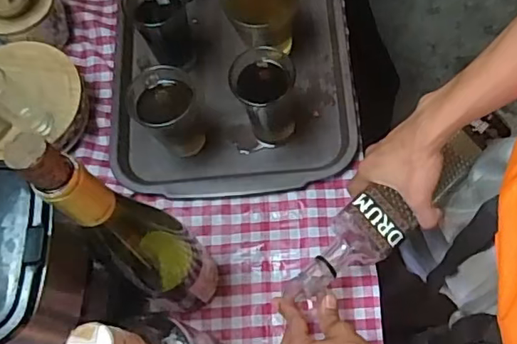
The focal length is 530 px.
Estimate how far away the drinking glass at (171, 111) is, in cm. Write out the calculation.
Opposite edges: (173, 66), (174, 155)
True size ≈ 10.3 cm
Size in the image = √((174 − 173)² + (155 − 66)²) = 89 px
Distance = focal length × true size ÷ size in the image = 530 × 10.3 ÷ 89 = 61.3 cm
